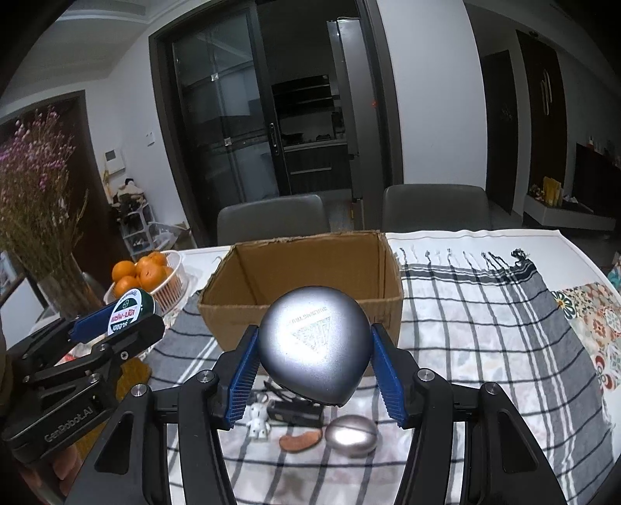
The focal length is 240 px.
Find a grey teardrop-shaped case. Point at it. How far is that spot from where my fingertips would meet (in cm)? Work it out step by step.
Where the fingertips would meet: pixel (315, 333), depth ≈ 12.9 cm
Grey teardrop-shaped case: pixel (314, 350), depth ≈ 9.6 cm
Forward = object depth - fingertip depth = 9.6 - 12.9 = -3.3 cm
Right of the fingertips ≈ -0.1 cm
Down from the fingertips ≈ -0.2 cm
Straight-line distance = √(forward² + right² + down²) = √((-3.3)² + (-0.1)² + (-0.2)²) = 3.3 cm
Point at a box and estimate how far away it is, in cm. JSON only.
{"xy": [307, 268], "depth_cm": 38.0}
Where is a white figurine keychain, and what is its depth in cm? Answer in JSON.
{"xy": [259, 422], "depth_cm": 25.0}
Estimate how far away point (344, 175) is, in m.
3.123
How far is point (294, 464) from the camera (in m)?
0.212
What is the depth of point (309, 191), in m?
3.322
